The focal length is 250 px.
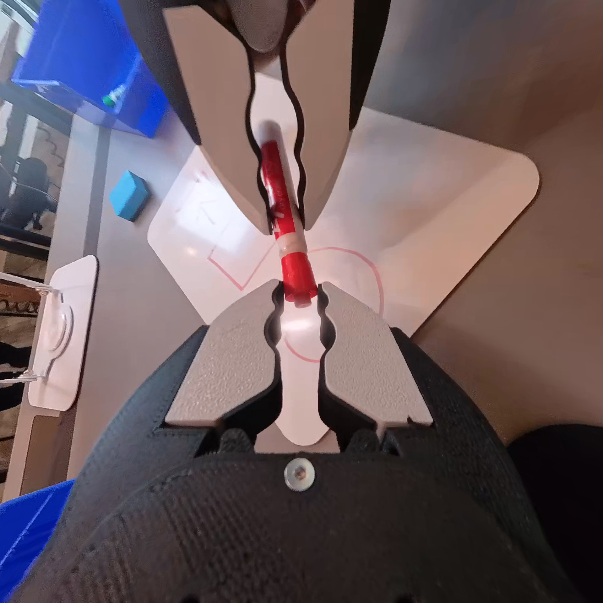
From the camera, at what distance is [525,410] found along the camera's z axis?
12.6cm

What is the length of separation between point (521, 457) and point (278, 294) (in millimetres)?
136

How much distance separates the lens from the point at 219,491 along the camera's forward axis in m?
0.047

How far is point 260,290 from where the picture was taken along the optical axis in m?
0.117

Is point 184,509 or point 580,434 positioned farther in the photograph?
point 580,434

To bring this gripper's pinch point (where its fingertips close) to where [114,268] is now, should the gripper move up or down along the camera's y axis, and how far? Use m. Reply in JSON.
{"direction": "up", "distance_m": 0.037}

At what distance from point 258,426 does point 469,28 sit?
0.897 ft

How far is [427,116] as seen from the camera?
176mm

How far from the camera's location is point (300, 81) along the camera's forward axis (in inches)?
4.05

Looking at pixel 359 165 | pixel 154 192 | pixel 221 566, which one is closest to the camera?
pixel 221 566

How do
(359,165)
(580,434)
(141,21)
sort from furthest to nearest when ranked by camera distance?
(359,165) > (580,434) > (141,21)

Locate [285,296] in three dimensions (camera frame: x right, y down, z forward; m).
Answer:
(-0.008, -0.003, 0.133)

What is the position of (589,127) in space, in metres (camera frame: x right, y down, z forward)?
(0.151, -0.091, 0.133)

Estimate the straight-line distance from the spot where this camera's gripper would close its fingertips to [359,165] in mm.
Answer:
117

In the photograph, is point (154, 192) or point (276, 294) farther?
point (154, 192)

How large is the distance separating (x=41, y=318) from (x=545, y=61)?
0.700 meters

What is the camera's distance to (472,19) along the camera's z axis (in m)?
0.172

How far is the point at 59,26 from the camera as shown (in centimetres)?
42.5

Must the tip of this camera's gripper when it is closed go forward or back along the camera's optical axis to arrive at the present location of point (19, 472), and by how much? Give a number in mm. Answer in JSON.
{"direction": "forward", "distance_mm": 239}

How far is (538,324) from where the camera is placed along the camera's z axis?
13.0 cm

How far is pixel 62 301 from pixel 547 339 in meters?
0.586

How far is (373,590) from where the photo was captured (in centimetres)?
3.7

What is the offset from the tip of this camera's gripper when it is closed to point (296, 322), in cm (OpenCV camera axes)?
(-0.3, 2.6, 5.3)

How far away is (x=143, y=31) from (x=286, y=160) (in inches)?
3.21

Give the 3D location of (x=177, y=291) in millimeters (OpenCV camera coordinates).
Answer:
(-136, -11, 278)

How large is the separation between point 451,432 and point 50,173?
10.937 feet

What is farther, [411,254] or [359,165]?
[359,165]
